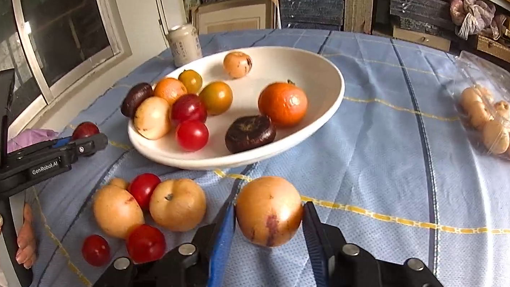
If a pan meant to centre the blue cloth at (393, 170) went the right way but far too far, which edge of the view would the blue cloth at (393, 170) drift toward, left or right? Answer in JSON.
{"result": "left"}
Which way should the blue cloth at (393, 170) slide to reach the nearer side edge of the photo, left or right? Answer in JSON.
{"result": "right"}
